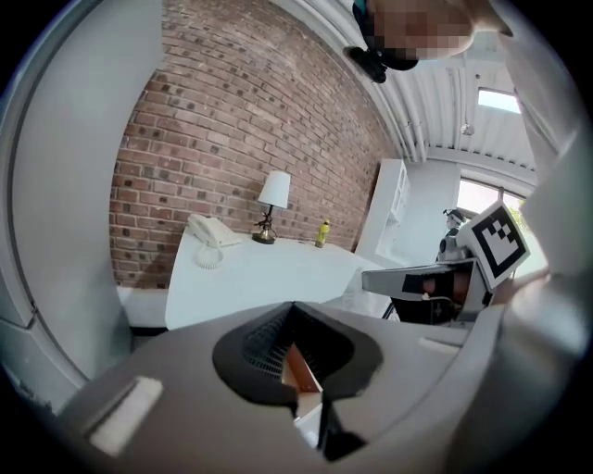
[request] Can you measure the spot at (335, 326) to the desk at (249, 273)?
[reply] 38.1 centimetres
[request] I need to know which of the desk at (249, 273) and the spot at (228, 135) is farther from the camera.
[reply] the spot at (228, 135)
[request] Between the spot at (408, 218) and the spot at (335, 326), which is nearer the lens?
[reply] the spot at (335, 326)
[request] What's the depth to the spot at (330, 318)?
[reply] 8.0 centimetres
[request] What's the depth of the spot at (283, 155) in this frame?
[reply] 80.9 centimetres
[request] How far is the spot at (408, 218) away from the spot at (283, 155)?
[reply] 276.3 centimetres
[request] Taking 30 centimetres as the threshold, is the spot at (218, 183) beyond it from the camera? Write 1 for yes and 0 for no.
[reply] 1
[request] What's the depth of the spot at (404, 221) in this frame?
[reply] 234.0 centimetres
